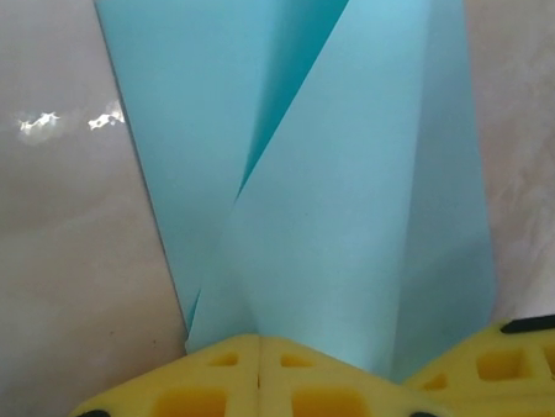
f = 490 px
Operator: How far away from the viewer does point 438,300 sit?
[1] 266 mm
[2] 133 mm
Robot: 2
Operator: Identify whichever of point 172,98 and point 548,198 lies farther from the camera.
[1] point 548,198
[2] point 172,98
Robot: 1
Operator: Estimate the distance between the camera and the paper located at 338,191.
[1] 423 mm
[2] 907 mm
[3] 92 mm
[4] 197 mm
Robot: 3
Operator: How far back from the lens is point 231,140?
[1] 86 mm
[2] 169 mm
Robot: 1
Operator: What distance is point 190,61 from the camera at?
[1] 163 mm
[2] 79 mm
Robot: 2
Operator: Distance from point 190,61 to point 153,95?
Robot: 9 mm
